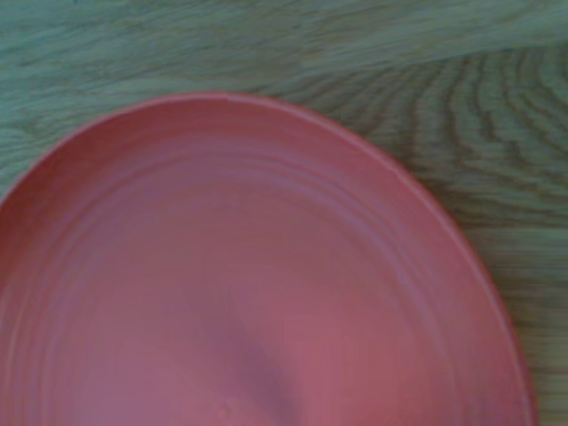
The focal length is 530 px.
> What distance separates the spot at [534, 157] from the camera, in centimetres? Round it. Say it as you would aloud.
seventeen centimetres
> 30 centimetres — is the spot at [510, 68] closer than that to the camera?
yep
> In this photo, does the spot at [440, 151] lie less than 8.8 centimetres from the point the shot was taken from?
nope
